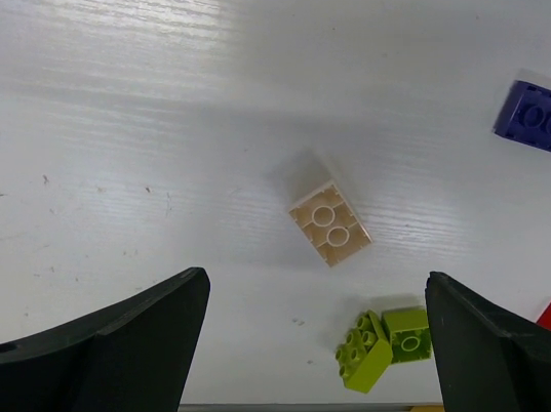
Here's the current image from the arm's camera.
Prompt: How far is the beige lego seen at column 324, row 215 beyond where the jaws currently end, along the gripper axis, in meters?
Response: Looks like 0.070 m.

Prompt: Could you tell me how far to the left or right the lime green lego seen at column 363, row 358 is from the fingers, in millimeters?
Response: For the lime green lego seen at column 363, row 358: 30 mm to the right.

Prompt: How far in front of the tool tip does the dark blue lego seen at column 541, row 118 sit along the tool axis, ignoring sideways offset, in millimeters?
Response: 117 mm along the approach axis.

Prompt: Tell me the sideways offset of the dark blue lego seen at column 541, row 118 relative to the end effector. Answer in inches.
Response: I'd say 5.0 in to the right.

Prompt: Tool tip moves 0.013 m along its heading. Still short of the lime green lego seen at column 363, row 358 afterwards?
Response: Yes.

